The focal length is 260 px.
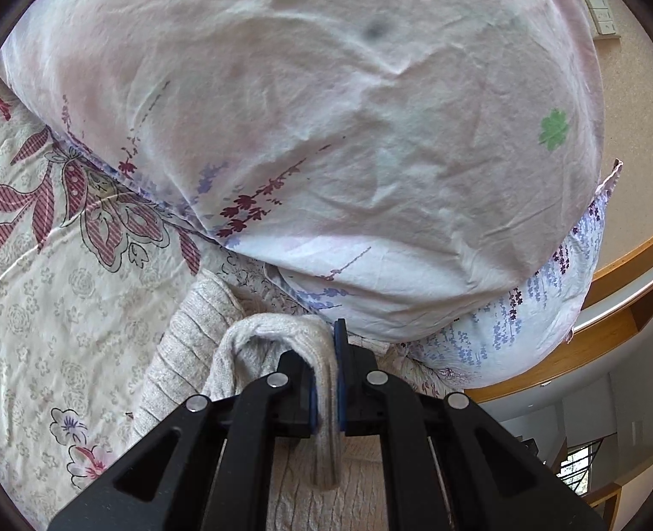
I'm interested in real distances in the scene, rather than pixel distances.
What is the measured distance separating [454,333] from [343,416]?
0.303 metres

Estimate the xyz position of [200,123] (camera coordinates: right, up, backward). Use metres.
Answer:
(-0.044, 0.049, -0.073)

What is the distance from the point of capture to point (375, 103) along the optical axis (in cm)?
7.2

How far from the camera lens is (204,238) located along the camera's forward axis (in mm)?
155

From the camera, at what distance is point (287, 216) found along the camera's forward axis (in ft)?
0.405

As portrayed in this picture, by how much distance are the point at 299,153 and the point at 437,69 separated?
2.29 inches

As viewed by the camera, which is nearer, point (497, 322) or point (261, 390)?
point (261, 390)

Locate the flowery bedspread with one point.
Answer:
[51,284]

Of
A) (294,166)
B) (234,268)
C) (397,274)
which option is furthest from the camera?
(234,268)

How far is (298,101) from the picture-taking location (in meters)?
0.072

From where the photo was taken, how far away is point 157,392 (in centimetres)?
8.9

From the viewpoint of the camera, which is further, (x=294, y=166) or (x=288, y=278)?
(x=288, y=278)

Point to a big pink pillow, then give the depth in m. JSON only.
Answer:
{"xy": [329, 135], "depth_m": 0.082}

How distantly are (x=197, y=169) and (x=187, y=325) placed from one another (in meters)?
0.071

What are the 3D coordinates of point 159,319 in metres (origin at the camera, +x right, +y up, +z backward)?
(-0.087, -0.028, -0.114)

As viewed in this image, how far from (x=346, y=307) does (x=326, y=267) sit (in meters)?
0.056

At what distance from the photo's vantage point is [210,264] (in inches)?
5.93

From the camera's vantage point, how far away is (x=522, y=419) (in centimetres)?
203.2

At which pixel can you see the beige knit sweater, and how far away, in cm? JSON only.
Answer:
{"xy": [201, 348], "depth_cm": 10.7}

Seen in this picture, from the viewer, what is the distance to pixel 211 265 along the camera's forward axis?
15.1 cm
